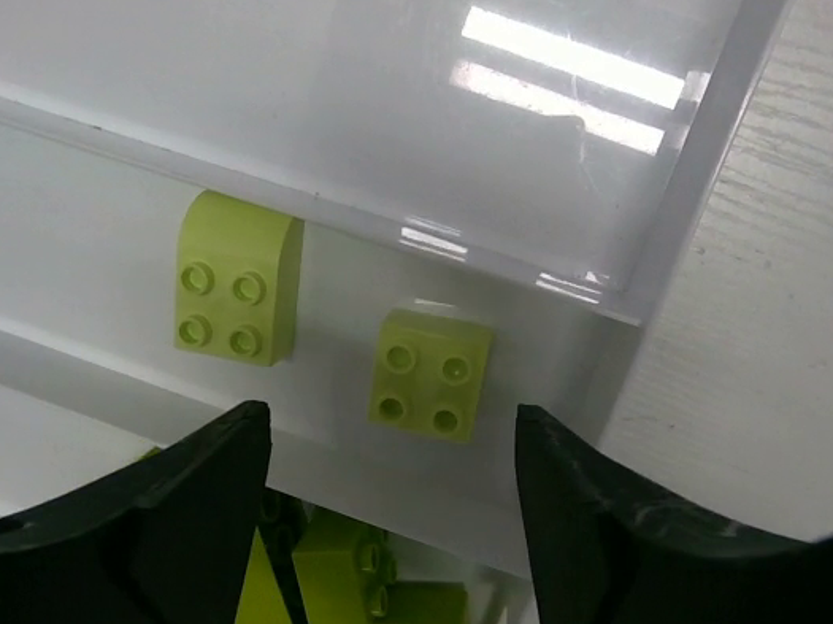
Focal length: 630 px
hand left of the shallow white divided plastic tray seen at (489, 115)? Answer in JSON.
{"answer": true}
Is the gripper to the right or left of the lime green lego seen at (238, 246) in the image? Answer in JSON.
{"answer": "right"}
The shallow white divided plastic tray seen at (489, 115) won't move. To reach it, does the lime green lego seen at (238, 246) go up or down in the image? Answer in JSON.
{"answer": "up"}
